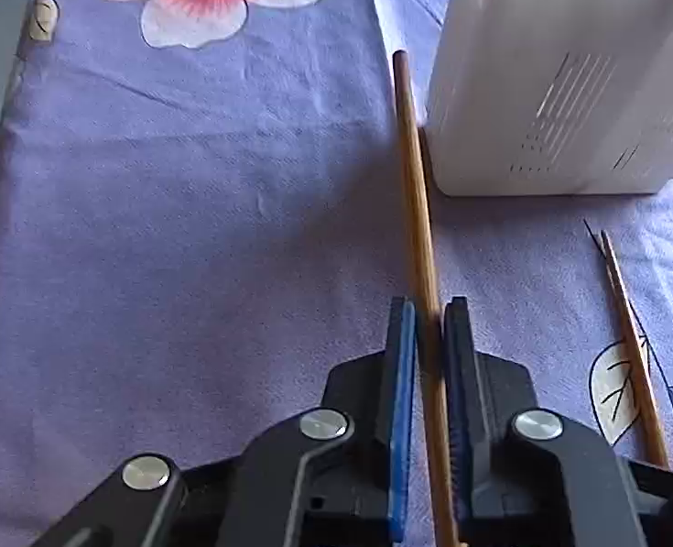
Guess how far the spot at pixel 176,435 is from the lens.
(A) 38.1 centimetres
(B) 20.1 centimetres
(B) 20.1 centimetres
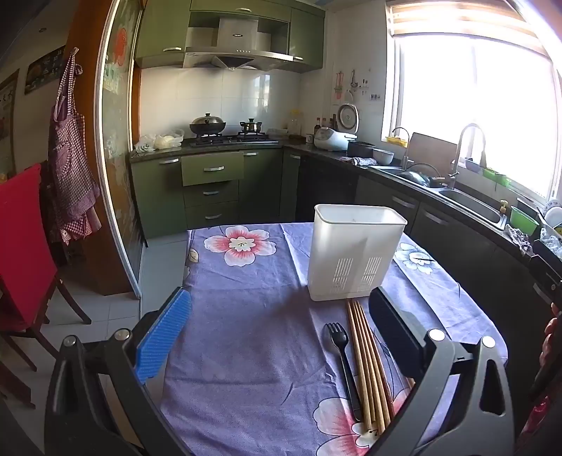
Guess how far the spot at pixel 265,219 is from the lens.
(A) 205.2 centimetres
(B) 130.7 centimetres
(A) 205.2 centimetres
